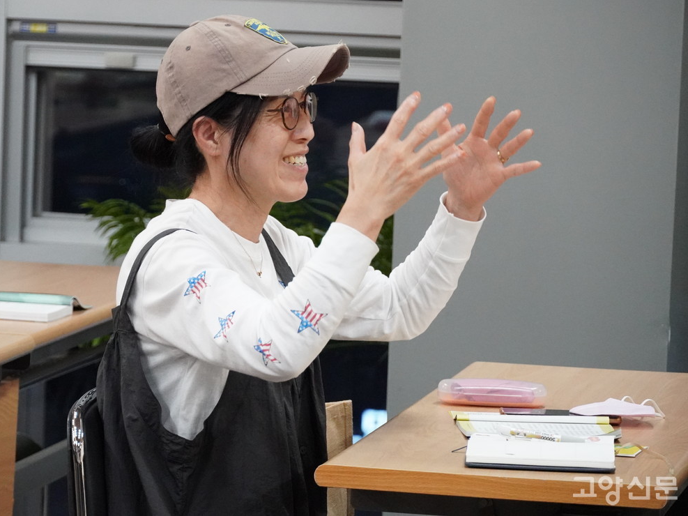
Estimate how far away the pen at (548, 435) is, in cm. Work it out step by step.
Edges: (497, 429), (587, 441)
True size parallel to the image plane ≈ 12.3 cm
Size in the image = √((587 - 497)² + (441 - 429)²) = 91 px
Focal length ≈ 3860 px
Depth = focal length × true size / size in the image = 3860 × 12.3 / 91 = 521.7 cm
